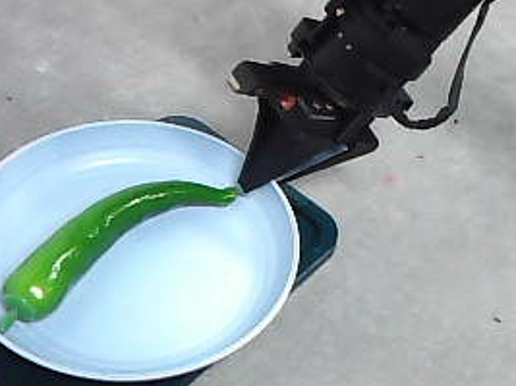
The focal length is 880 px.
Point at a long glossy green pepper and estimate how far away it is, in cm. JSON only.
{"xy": [37, 286], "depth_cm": 49.7}
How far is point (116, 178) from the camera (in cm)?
58.0
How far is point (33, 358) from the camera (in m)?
0.476
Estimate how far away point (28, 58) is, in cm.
64.9
